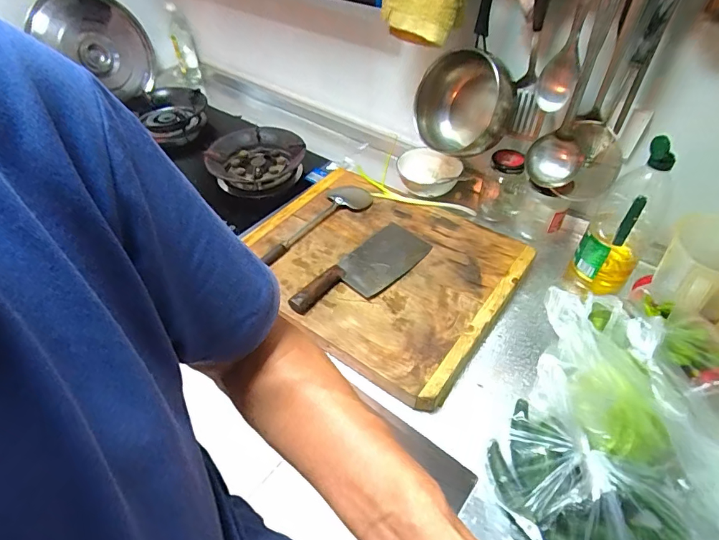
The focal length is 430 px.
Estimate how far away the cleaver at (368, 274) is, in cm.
78.9
